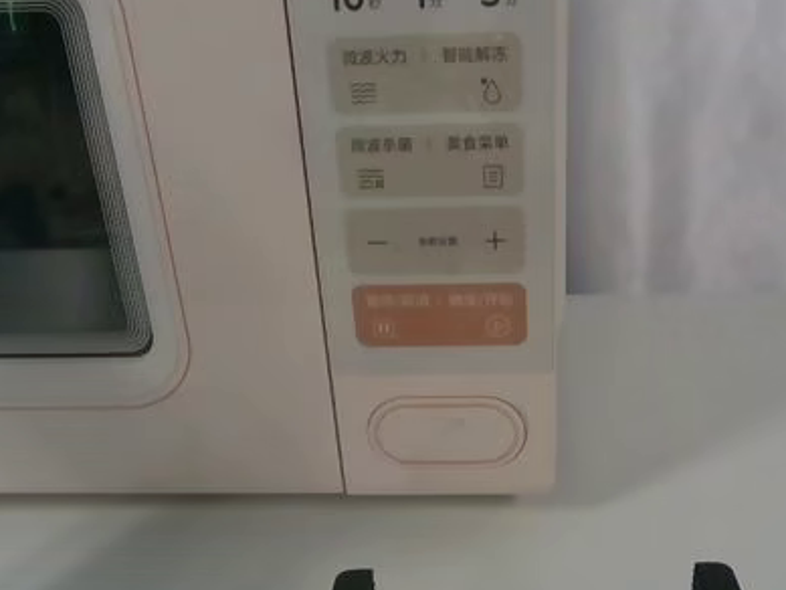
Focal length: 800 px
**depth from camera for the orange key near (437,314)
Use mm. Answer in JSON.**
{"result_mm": 274}

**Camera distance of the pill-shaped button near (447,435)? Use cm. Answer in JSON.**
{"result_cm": 29.4}

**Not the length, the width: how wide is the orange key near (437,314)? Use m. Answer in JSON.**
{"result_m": 0.022}

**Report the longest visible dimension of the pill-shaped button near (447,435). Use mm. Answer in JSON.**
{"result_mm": 58}

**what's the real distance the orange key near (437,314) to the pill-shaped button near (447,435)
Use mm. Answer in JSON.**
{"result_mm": 49}

